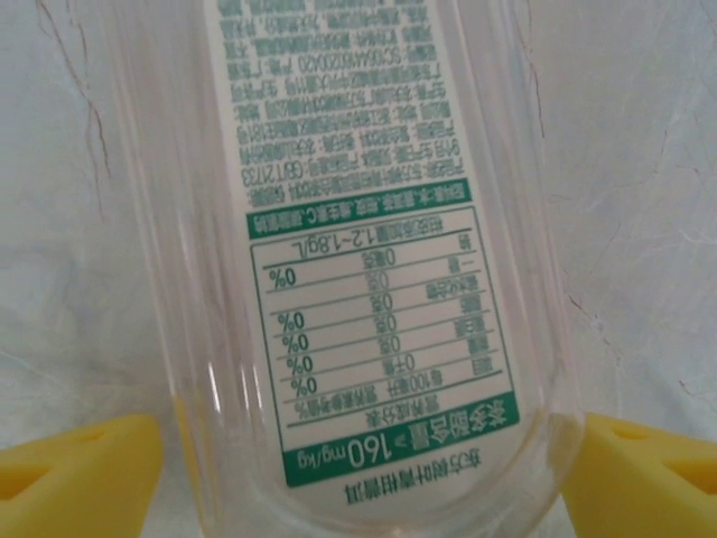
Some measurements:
1. What distance separates the spot at (25, 105) from the spot at (538, 114)?
(1) 579 millimeters
(2) 125 millimeters
(3) 58 millimeters
(4) 269 millimeters
(2)
2. In this image, which is closer: the spot at (527, 123) or the spot at (25, 105)?
(1) the spot at (25, 105)
(2) the spot at (527, 123)
(1)
3. How far from the camera would you say the spot at (599, 277) is?
(1) 232 millimeters
(2) 123 millimeters
(2)
